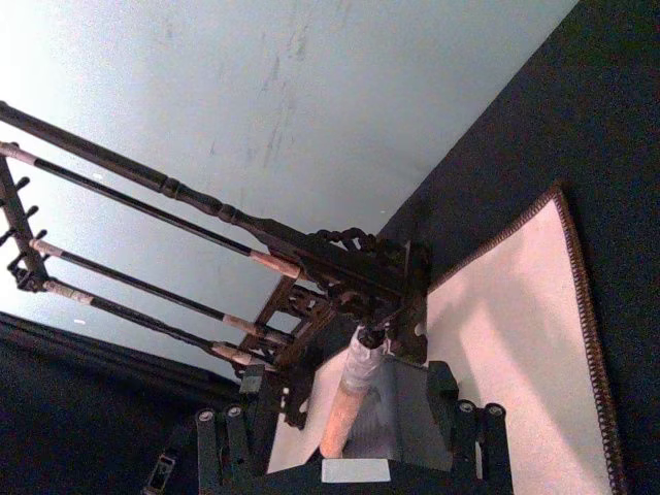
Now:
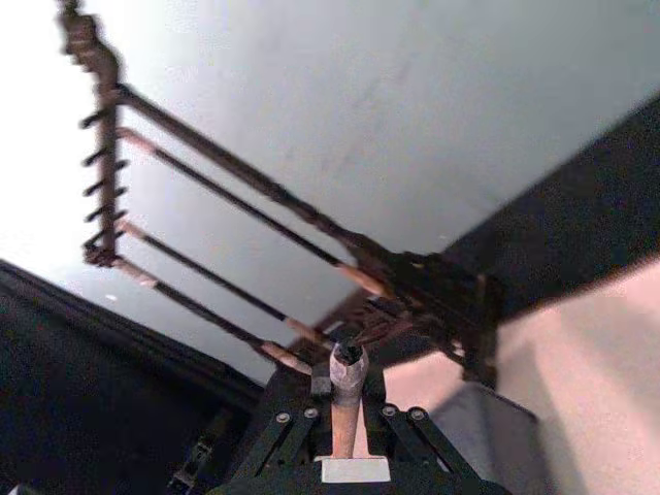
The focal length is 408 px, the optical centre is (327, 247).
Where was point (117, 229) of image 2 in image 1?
[40, 251]
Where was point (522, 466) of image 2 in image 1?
[432, 432]
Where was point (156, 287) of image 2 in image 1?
[92, 303]
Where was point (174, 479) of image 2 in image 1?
[142, 494]
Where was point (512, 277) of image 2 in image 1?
[438, 243]
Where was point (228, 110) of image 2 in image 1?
[141, 113]
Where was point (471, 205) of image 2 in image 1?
[401, 176]
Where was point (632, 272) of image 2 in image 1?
[529, 219]
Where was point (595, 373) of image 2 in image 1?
[501, 327]
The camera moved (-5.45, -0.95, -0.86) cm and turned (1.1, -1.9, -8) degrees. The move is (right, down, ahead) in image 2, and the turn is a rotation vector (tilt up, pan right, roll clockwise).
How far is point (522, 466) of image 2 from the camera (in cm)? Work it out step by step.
Same point in image 1: (432, 432)
Lens distortion: small
Without the rotation = (432, 432) rotated by (-1.1, 1.9, 8) degrees = (420, 457)
Parallax in x = 420 − 522 = -102 px
Pixels from centre = 420 − 327 = 93 px
Depth = (focal length × move right − pixels from centre × move ahead) / parallax = (408 × (-5.45) − 93 × (-0.86)) / (-102) = (-2223.6 − (-79.98)) / (-102) = -2143.62 / (-102) = 21.0 cm
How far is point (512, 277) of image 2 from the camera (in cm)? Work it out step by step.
Same point in image 1: (438, 243)
Lens distortion: small
Without the rotation = (438, 243) rotated by (-1.1, 1.9, 8) degrees = (452, 267)
Parallax in x = 452 − 512 = -60 px
Pixels from centre = 452 − 327 = 125 px
Depth = (focal length × move right − pixels from centre × move ahead) / parallax = (408 × (-5.45) − 125 × (-0.86)) / (-60) = (-2223.6 − (-107.5)) / (-60) = -2116.1 / (-60) = 35.3 cm
